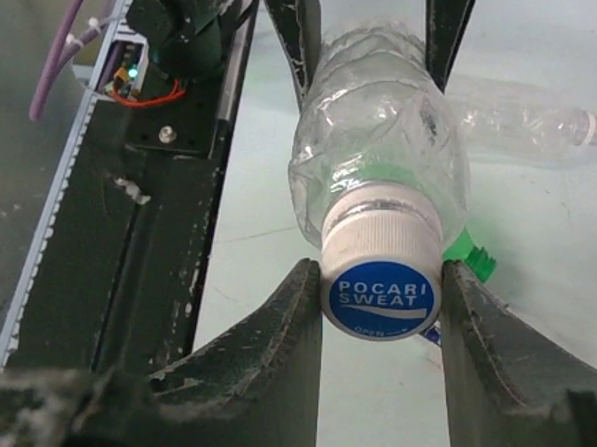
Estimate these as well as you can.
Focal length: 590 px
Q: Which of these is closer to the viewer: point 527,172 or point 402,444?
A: Point 402,444
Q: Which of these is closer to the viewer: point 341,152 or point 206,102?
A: Point 341,152
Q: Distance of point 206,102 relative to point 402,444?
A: Roughly 33.3 cm
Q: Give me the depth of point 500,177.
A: Roughly 52.5 cm
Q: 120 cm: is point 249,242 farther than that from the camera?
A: No
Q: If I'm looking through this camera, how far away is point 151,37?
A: Roughly 48.5 cm
